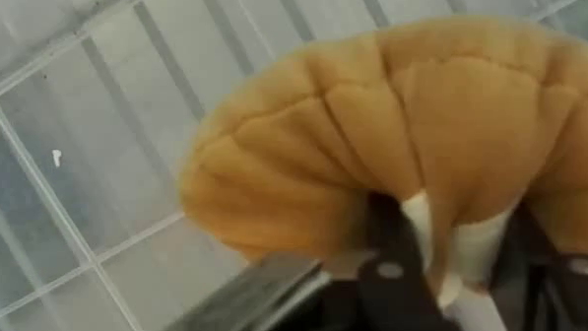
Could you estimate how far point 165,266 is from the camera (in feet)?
0.765

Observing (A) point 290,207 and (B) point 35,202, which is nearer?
(A) point 290,207

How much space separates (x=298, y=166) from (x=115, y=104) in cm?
9.3

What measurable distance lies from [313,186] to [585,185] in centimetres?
5.7

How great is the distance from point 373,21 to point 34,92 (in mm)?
108

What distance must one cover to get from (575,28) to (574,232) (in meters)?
0.065

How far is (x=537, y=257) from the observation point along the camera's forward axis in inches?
5.06

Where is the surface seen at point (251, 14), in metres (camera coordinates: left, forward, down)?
(0.012, 0.207, -0.043)

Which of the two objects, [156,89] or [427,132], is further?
[156,89]

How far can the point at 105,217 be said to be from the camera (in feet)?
0.767

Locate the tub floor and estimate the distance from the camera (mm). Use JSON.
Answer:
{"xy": [21, 225], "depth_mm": 242}

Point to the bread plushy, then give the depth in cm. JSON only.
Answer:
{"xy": [473, 114], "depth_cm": 14.0}

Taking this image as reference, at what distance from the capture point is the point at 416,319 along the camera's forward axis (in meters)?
0.105

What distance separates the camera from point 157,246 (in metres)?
0.232

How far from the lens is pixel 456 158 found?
5.57 inches

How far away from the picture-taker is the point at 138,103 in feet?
0.727

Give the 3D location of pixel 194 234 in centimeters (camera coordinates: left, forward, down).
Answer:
(3.1, 22.8, 2.2)

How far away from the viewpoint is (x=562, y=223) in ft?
0.493

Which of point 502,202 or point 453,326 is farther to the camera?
point 502,202
